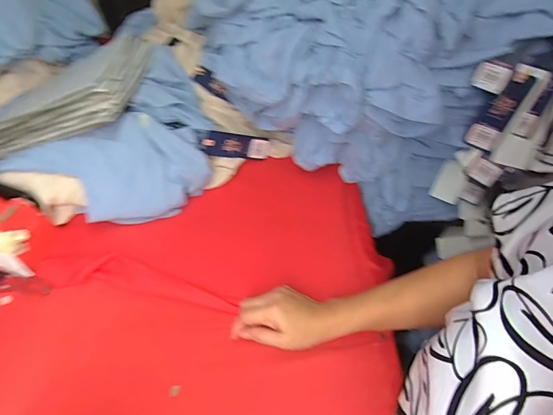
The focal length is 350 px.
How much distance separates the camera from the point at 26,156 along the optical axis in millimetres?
504

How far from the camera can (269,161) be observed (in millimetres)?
621

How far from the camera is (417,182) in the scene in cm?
67.2

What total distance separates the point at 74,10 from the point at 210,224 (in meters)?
0.539

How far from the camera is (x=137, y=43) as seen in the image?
624 mm

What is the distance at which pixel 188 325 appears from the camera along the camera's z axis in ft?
1.529

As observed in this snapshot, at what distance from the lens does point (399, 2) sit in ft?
1.412

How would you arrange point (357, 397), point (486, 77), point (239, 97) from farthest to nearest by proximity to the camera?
point (239, 97)
point (486, 77)
point (357, 397)

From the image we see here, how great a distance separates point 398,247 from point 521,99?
0.479 m

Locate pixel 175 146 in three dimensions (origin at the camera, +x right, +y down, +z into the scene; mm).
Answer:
(-159, -96, 552)

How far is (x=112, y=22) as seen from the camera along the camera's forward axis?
0.894 m

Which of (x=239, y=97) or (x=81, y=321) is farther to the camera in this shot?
(x=239, y=97)

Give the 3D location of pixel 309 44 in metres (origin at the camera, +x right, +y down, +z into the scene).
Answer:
(0.046, -0.228, 0.492)

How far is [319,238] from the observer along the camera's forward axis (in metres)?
0.545

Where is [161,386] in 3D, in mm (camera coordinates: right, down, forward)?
(-139, 216, 424)

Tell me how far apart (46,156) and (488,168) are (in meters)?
0.655

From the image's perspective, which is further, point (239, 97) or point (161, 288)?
point (239, 97)

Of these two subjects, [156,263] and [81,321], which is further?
[156,263]

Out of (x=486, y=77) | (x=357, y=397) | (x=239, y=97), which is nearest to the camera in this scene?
(x=357, y=397)

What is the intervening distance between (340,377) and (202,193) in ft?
1.180

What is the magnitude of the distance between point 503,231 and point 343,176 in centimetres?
30.7

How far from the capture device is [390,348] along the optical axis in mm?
455

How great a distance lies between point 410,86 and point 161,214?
1.336 ft
